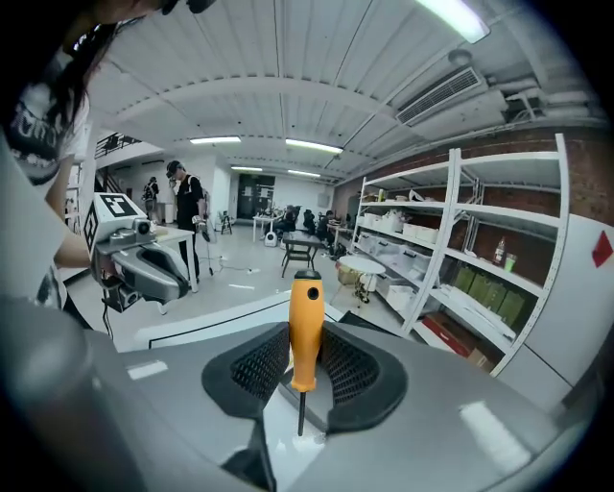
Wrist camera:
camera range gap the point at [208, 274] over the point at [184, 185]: 0.62 m
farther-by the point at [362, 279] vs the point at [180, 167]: 0.79 m
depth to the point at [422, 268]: 1.32 m
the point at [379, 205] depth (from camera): 2.26 m
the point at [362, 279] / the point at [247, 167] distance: 5.37 m
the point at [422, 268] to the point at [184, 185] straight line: 2.90 m
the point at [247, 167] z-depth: 4.79 m
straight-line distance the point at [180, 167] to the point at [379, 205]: 2.92 m
